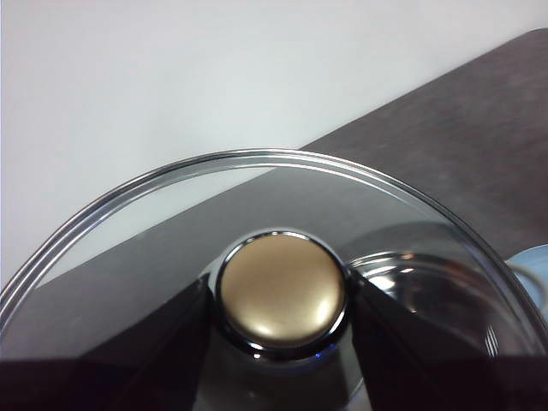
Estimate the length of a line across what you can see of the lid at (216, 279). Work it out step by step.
Physical span: about 22.0 cm
Edges: (12, 279), (515, 279)
Apparent span = 515 - 12 = 503 px
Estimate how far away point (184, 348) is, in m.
0.099
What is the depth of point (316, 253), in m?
0.119
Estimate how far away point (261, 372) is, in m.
0.119
